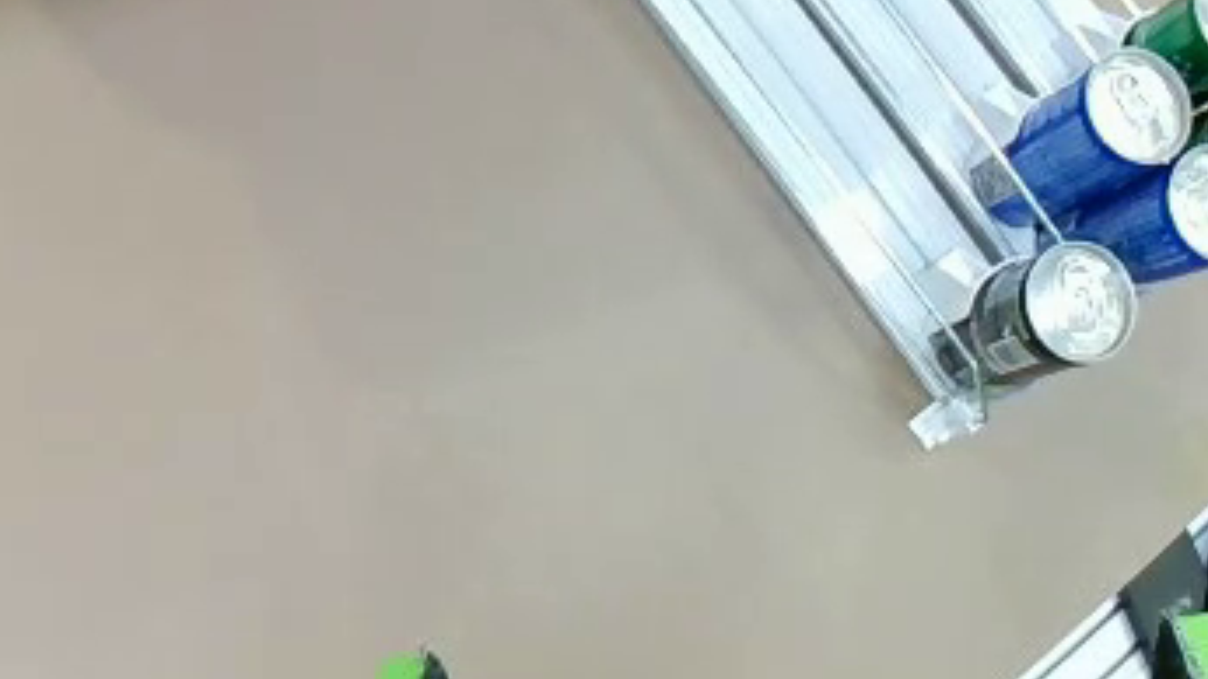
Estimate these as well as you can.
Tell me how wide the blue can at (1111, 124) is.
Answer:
5.0 cm
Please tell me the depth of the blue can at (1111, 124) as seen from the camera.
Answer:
51.3 cm
